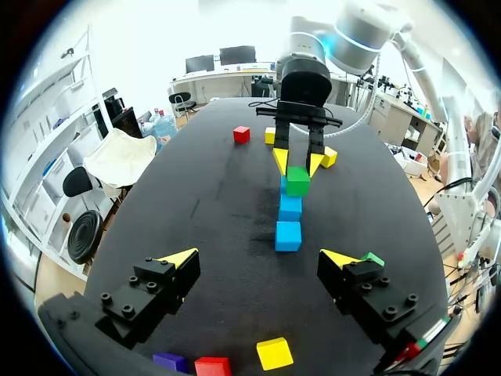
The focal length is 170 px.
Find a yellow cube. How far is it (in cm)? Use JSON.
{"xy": [329, 154], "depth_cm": 31.0}
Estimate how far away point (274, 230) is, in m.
0.235
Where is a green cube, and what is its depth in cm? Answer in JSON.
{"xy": [298, 178], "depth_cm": 21.7}
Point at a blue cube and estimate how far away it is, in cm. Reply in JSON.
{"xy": [287, 235], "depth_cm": 19.7}
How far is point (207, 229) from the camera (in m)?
0.236
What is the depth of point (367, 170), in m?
0.326
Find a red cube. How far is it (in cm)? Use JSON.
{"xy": [240, 132], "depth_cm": 37.5}
